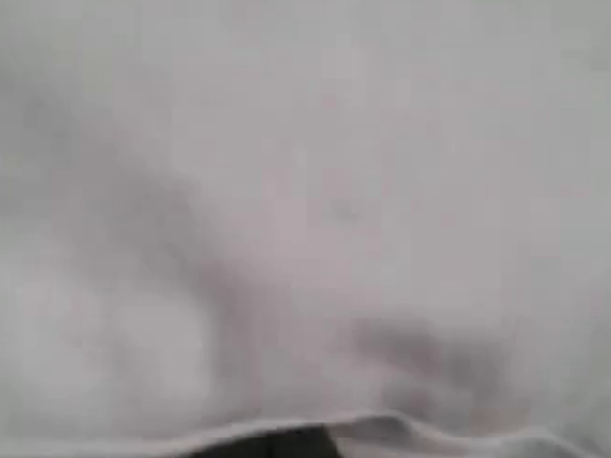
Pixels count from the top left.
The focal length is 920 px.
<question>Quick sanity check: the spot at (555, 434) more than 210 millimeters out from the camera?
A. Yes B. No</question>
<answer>B</answer>
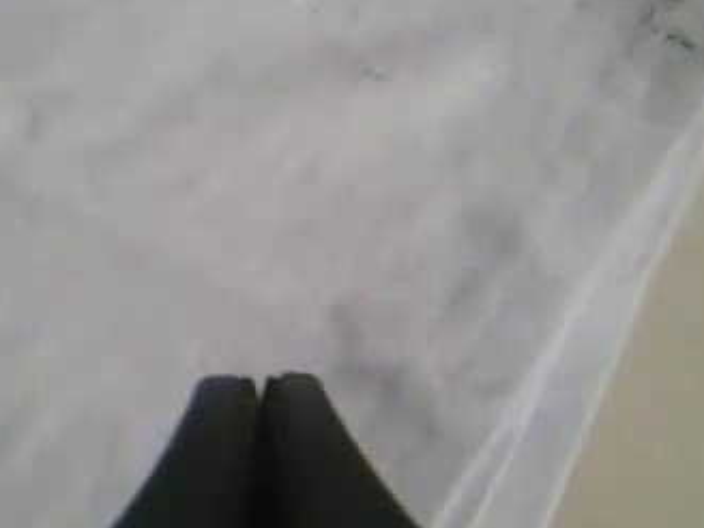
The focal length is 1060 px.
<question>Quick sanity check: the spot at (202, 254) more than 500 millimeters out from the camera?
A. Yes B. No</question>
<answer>B</answer>
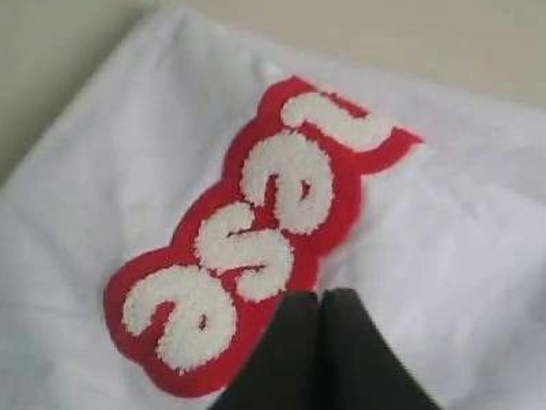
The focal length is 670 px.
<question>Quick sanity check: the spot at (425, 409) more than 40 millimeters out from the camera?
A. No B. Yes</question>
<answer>B</answer>
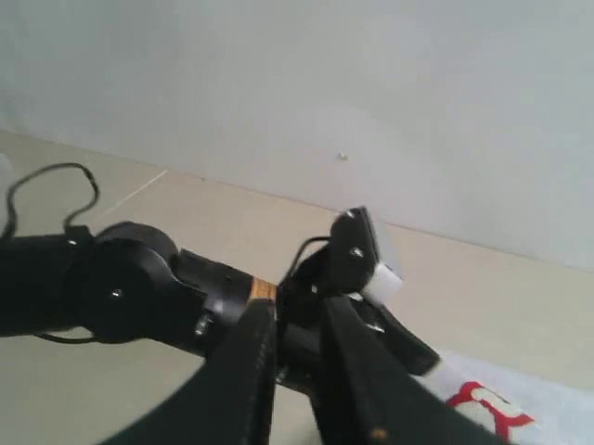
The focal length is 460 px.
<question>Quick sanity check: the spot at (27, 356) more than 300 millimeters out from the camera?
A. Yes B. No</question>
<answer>A</answer>
